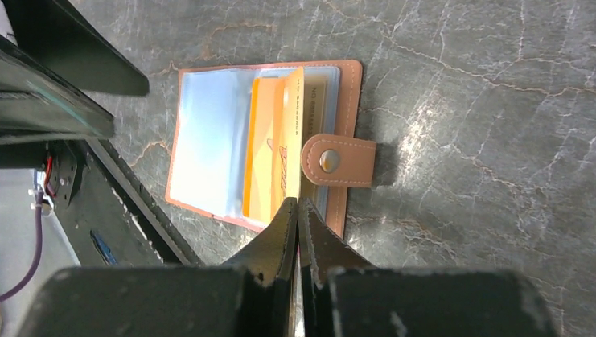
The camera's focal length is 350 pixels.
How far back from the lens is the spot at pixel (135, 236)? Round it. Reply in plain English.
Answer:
It's roughly 32 centimeters from the lens.
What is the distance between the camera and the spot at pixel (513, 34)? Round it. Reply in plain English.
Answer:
It's 13 centimeters away.
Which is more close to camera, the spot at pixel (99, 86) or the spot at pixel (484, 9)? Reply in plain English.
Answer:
The spot at pixel (484, 9).
